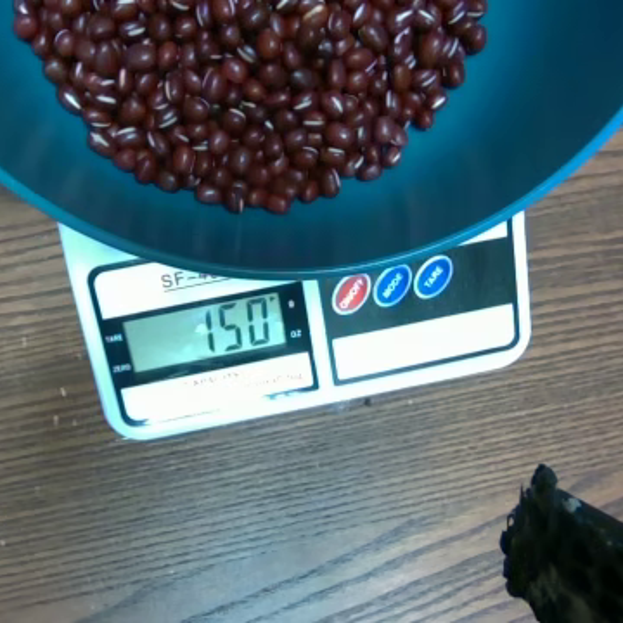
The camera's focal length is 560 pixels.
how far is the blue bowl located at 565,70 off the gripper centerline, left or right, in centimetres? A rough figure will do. Right: 7 centimetres.
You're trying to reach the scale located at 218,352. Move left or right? Left.
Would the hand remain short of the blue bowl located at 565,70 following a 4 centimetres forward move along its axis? Yes.
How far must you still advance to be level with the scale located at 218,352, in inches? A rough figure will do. ~4 inches.
